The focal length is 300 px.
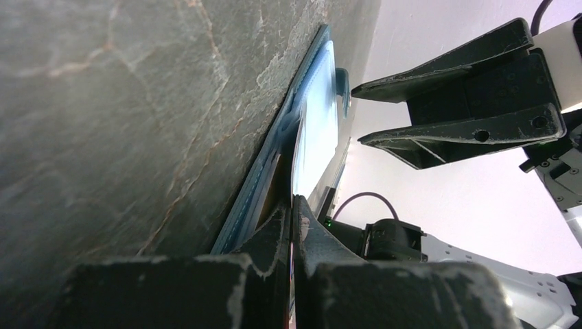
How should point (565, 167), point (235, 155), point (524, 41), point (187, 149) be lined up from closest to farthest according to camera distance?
point (187, 149) → point (235, 155) → point (524, 41) → point (565, 167)

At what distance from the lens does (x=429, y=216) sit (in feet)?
2.414

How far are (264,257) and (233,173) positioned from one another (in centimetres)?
4.0

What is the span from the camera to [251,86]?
0.101 metres

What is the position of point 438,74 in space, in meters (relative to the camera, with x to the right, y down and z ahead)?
(0.105, -0.067, 0.217)

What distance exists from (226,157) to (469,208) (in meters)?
0.743

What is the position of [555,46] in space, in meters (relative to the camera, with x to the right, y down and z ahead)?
(0.178, -0.081, 0.201)

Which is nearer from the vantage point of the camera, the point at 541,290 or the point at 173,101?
the point at 173,101

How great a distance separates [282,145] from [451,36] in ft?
1.831

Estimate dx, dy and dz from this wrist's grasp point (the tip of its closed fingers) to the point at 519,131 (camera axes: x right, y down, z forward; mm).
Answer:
(150, -41, 46)

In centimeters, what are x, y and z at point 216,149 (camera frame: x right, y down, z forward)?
(-2.4, -0.5, 8.9)

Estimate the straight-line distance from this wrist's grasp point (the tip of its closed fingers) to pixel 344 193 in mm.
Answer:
651

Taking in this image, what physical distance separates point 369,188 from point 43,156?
75.1 centimetres

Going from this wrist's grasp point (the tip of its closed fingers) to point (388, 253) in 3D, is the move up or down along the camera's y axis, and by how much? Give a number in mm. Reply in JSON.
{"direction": "down", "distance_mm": 101}

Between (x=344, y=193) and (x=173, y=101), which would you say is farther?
(x=344, y=193)

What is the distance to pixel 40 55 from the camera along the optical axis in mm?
38

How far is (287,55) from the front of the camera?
0.418 ft

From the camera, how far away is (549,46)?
0.203m

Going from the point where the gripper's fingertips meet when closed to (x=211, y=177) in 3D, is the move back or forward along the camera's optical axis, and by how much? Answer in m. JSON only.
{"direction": "back", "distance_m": 0.059}

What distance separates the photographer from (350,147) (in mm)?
725

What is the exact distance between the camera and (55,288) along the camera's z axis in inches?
1.92

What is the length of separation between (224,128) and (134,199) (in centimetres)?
3.6

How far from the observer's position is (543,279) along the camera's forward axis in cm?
39.7

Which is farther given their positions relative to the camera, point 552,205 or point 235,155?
point 552,205

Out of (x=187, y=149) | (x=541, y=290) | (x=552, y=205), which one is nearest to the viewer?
(x=187, y=149)

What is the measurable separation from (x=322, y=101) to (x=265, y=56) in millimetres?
80

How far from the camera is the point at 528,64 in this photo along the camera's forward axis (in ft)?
0.671
